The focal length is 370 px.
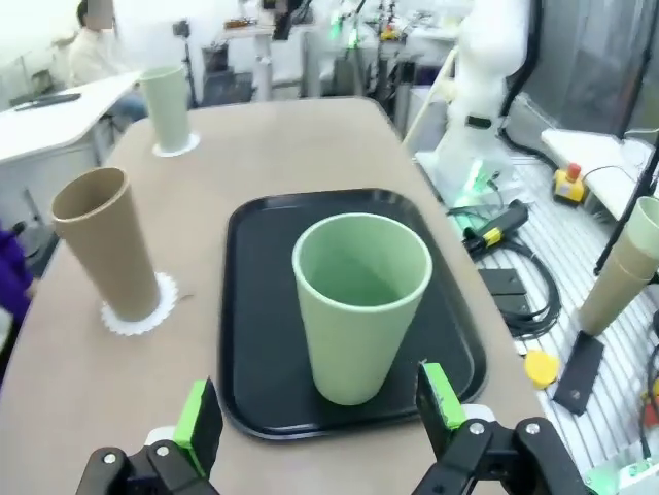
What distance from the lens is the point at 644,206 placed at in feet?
1.329

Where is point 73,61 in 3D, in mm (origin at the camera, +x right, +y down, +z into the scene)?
(-1530, -1188, 1702)

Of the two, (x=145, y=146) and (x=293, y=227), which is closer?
(x=293, y=227)

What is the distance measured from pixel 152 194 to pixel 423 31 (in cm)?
197.8

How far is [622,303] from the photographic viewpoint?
453 mm

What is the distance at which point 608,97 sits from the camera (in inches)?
81.50

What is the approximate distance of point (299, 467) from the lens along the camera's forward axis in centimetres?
27.8

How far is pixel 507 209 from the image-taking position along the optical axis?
715 mm

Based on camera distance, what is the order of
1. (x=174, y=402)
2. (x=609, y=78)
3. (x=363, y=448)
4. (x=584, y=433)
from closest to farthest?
(x=363, y=448) → (x=174, y=402) → (x=584, y=433) → (x=609, y=78)

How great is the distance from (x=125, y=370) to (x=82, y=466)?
11.3 cm

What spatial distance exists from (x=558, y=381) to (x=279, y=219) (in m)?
0.486

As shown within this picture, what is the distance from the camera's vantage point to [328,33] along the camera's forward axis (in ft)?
6.547

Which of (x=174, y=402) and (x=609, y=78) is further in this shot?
(x=609, y=78)

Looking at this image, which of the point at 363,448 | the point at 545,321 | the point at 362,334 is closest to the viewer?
the point at 362,334

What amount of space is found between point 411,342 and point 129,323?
31.0 cm

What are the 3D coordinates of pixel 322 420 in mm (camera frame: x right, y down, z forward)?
(0, 144, 307)

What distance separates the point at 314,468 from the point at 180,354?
17.7cm

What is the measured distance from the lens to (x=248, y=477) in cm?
26.9

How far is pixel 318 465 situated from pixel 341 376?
0.088 meters

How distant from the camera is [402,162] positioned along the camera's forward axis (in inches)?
24.84

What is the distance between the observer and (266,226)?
49.6 cm

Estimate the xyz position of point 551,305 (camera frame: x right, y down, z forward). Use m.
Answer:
(0.403, 0.089, 0.572)

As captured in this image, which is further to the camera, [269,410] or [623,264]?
[623,264]
